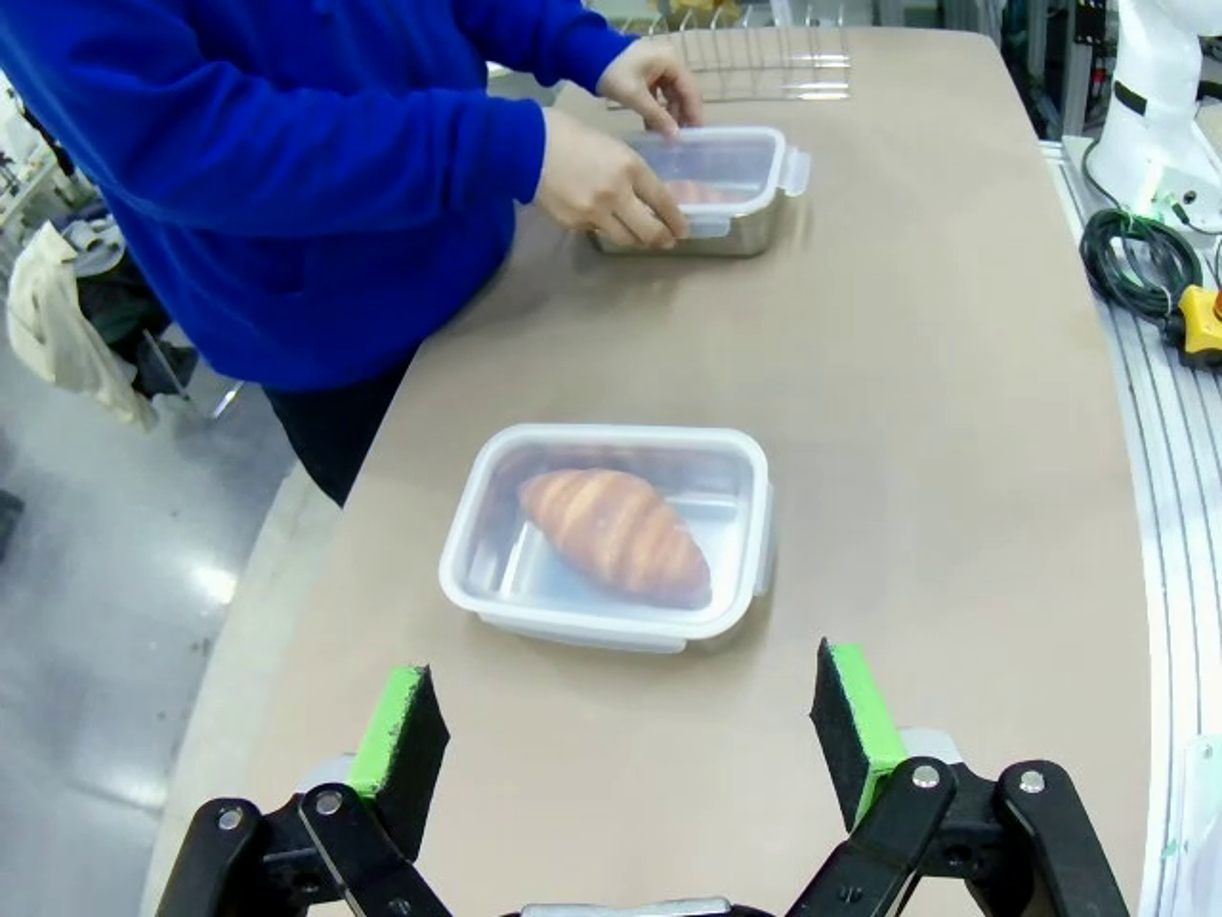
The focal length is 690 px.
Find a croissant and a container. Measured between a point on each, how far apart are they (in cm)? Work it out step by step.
Croissant: pixel (608, 524), depth ≈ 42.1 cm
Container: pixel (503, 572), depth ≈ 45.5 cm
Gap across the image ≈ 7.9 cm
Depth gap = 45.5 - 42.1 = 3.4 cm
Total distance = √(gap across the image² + depth gap²) = √(7.9² + 3.4²) = 8.6 cm
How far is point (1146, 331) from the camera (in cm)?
58.3
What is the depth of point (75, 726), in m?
1.56
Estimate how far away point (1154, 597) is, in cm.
45.0
